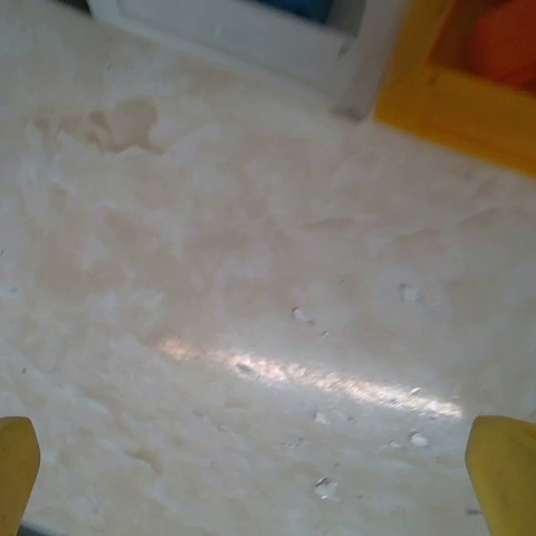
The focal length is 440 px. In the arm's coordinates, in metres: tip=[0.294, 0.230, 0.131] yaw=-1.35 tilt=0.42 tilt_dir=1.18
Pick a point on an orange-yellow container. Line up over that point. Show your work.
Orange-yellow container: at (432, 97)
Spot straight below the gripper: (340, 295)
Error right in the picture ≈ 0.033 m
Error up in the picture ≈ 0.080 m
Picture right, in the arm's axes = (cos(yaw), sin(yaw)) = (cos(-1.35), sin(-1.35)) = (0.219, -0.976)
Picture up, in the arm's axes = (-sin(yaw), cos(yaw)) = (0.976, 0.219)
Move = error right × picture right + error up × picture up = 0.033 × (0.219, -0.976) + 0.080 × (0.976, 0.219) = (0.085, -0.015) m
Goal = tip + move = (0.294, 0.230) + (0.085, -0.015) = (0.379, 0.215) m
Length of the move = √(0.085² + (-0.015)²) = 0.086 m
Lined up before the move (within 0.02 m)? 0.086 ≥ 0.02, so no
